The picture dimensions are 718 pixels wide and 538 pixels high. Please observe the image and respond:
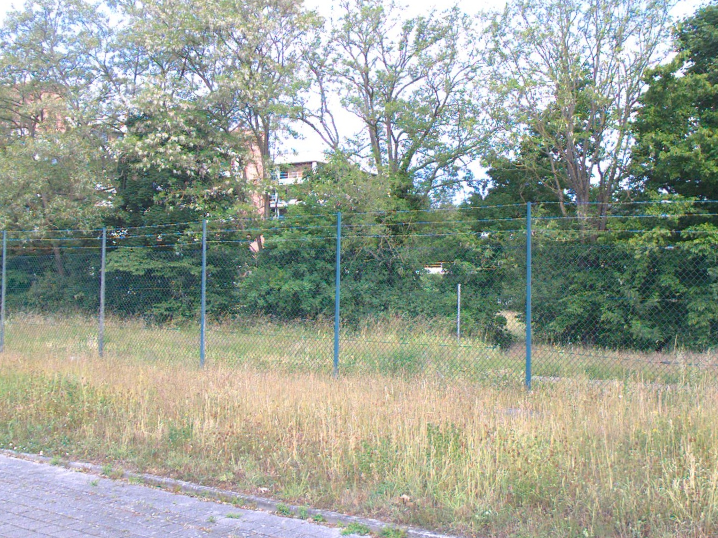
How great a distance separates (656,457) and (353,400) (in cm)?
389

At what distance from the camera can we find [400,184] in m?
28.9

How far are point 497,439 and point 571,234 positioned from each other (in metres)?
18.6

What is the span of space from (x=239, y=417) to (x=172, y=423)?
2.74 feet

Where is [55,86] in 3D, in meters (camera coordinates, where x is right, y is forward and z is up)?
(-11.66, 33.45, 6.72)

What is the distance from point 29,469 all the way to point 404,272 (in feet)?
66.4

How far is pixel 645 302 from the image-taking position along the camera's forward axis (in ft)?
71.8

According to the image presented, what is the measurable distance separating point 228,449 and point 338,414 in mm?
1650

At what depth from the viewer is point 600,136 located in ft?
78.7

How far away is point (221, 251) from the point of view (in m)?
31.7

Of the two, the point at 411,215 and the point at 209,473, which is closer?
the point at 209,473

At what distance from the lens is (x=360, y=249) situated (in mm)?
28588

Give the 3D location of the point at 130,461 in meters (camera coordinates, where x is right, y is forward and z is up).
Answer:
(-1.82, 6.90, -1.47)

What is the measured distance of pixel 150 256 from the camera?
115ft

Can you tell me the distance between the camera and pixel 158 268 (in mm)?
31488

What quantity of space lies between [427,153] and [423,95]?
288cm

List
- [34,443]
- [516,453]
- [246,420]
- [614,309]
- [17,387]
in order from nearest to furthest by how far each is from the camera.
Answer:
1. [516,453]
2. [34,443]
3. [246,420]
4. [17,387]
5. [614,309]

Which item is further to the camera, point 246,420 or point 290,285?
point 290,285

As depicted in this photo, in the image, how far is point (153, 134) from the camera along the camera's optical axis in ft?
92.5

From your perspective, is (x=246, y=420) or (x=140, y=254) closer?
(x=246, y=420)

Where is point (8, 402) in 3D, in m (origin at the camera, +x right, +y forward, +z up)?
(-3.83, 9.48, -1.39)

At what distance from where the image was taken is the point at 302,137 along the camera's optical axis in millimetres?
29714

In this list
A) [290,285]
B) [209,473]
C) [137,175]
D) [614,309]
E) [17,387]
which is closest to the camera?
[209,473]
